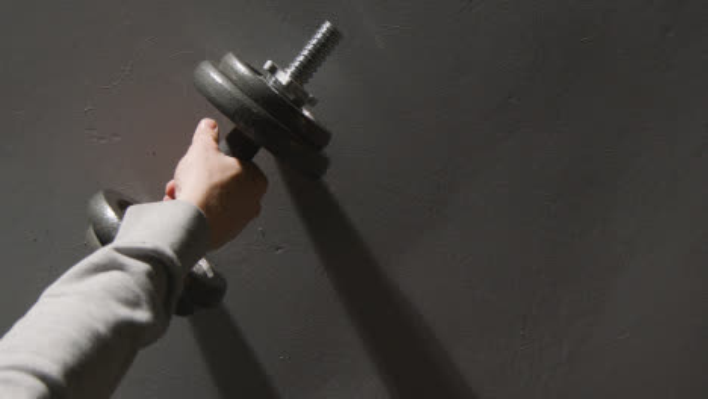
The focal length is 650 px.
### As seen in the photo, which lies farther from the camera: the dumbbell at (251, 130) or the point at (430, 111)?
point at (430, 111)

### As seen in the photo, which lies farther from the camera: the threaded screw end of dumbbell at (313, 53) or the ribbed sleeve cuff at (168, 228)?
threaded screw end of dumbbell

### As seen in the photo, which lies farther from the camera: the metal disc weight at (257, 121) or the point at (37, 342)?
metal disc weight at (257, 121)

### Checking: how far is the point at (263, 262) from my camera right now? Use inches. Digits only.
33.2

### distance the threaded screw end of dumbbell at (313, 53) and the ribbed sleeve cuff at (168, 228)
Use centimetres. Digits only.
25.4

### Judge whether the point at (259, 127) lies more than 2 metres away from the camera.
No.

